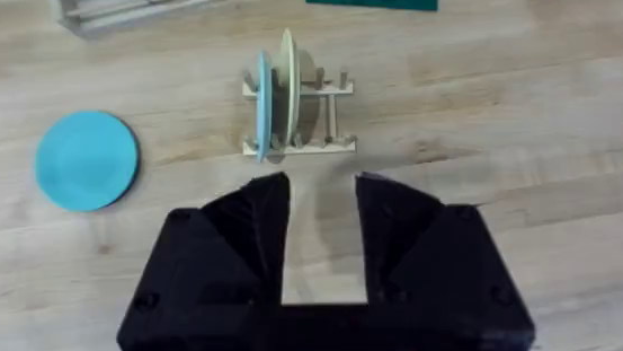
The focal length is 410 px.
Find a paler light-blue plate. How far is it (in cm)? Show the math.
Location: (87, 151)
Edges: (36, 160), (138, 160)
Span in the image = 138 − 36 = 102 px
Real span ≈ 11.6 cm
Depth = focal length × real span / span in the image = 410 × 11.6 / 102 = 46.6 cm
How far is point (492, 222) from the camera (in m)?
0.465
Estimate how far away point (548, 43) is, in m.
0.495
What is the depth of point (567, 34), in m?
0.497
